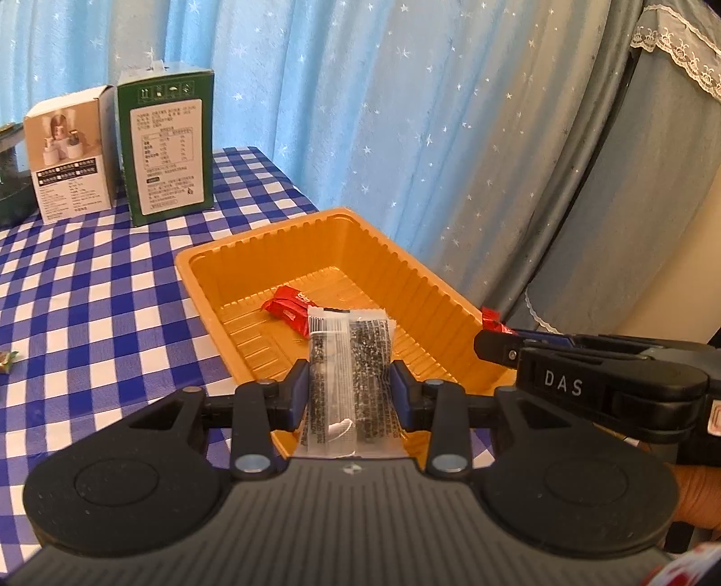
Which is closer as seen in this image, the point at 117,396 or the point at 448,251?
the point at 117,396

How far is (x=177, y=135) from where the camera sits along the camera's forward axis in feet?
1.17

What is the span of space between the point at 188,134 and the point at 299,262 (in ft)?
0.74

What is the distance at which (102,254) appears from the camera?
1.134 ft

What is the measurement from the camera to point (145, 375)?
254 millimetres

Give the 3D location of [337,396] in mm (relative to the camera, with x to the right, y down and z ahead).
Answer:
(-6, 48, 139)

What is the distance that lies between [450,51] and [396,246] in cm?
62.7

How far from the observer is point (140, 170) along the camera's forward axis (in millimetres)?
355

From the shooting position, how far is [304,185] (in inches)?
33.22

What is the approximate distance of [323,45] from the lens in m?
0.61

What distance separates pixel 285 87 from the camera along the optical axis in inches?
26.16

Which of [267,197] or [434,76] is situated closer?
[267,197]

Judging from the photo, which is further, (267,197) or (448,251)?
(448,251)

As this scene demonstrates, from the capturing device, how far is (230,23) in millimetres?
479

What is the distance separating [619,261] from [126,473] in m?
1.15

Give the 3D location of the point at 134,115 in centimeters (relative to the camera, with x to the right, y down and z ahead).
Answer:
(-25.9, -20.4, 30.4)

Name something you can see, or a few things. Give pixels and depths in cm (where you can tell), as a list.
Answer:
- white box (68,153)
- green box (165,144): 35.4 cm
- orange plastic tray (392,253): 35.0 cm

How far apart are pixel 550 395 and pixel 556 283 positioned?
1080 mm
